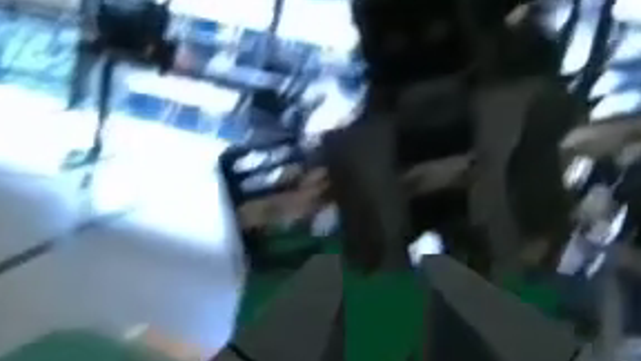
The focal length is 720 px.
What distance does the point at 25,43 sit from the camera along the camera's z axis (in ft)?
15.984

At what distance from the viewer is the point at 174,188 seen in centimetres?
431.5

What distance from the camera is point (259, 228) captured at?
297mm

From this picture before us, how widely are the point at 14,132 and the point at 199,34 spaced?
134.3 centimetres

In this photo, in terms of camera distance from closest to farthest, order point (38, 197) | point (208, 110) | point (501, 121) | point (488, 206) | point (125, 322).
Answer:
point (488, 206) < point (501, 121) < point (125, 322) < point (38, 197) < point (208, 110)

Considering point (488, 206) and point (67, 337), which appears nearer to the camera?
point (488, 206)

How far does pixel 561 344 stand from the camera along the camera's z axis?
7.6cm

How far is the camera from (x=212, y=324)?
2.843m

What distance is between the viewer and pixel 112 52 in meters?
4.289

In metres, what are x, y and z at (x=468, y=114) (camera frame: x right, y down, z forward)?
(0.056, -0.025, 0.275)

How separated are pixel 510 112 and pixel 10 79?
5211 mm

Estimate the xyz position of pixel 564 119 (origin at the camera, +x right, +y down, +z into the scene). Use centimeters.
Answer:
(8.8, -2.2, 26.2)

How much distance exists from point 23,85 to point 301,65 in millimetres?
1941

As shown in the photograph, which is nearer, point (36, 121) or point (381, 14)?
point (381, 14)

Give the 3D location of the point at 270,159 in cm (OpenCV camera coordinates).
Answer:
(-2.1, -0.9, 29.5)

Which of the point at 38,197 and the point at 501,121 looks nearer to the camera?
the point at 501,121

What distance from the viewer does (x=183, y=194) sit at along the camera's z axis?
4.276 m

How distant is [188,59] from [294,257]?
14.646 ft

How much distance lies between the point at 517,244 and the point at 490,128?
1.78 inches

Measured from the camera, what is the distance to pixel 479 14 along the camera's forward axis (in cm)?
28.0

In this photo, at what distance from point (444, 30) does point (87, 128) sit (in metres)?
4.743

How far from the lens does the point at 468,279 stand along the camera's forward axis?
3.81 inches

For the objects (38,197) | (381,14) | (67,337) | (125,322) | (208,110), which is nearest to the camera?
(381,14)
